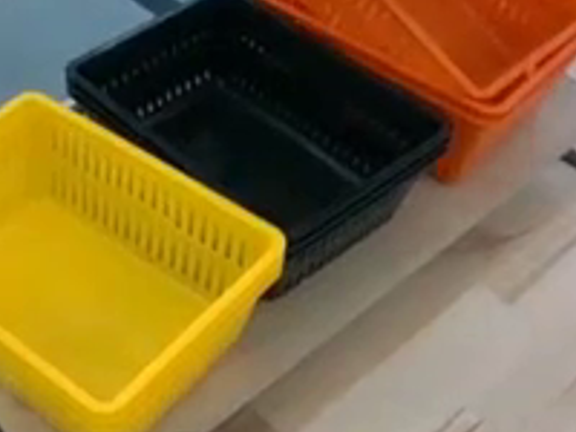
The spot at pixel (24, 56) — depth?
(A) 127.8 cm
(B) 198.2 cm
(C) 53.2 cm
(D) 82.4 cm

B

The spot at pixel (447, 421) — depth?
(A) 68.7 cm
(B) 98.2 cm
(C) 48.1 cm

C

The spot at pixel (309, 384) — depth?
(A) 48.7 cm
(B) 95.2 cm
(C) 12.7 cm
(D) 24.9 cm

A

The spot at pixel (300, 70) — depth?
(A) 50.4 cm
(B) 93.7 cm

A

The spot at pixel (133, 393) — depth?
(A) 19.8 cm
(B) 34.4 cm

B

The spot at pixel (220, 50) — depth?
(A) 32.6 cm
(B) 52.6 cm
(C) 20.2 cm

B

